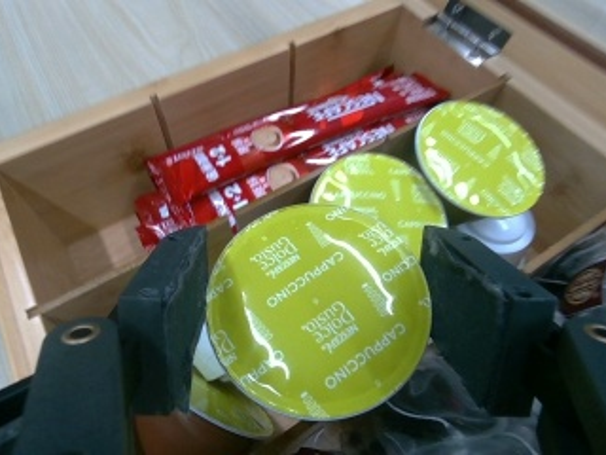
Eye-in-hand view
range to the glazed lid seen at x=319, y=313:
8.3 centimetres
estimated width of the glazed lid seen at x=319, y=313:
4.5 centimetres
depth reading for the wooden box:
18.0 centimetres
